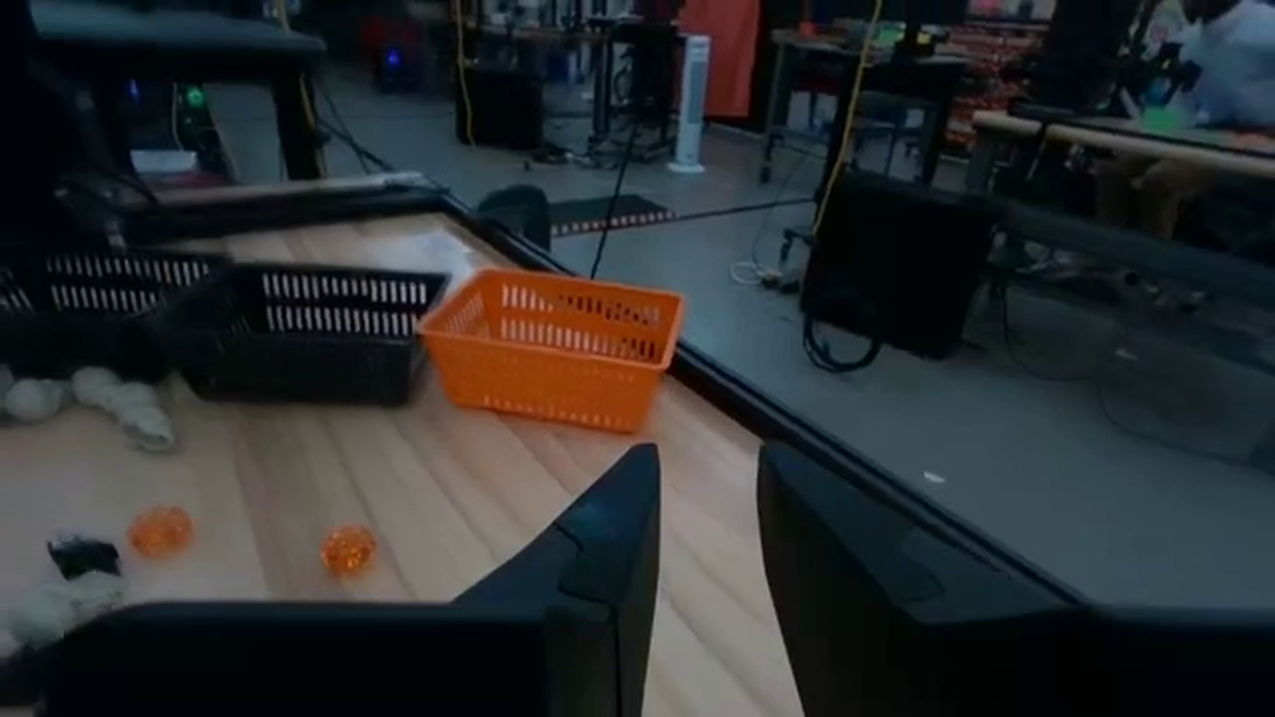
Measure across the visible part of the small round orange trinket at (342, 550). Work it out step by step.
Physical span ≈ 2.4 cm
Opposite edges: (321, 550), (375, 550)
Span in the image = 375 - 321 = 54 px
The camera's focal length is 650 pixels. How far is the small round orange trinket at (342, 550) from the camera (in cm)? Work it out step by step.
Depth = focal length · physical span / span in the image = 650 · 2.4 / 54 = 28.9 cm
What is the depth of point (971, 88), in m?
2.863
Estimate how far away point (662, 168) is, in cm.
466.1
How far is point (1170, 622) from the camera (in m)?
0.035
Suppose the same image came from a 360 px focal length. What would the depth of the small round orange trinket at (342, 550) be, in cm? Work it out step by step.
Depth = focal length · physical span / span in the image = 360 · 2.4 / 54 = 16.0 cm
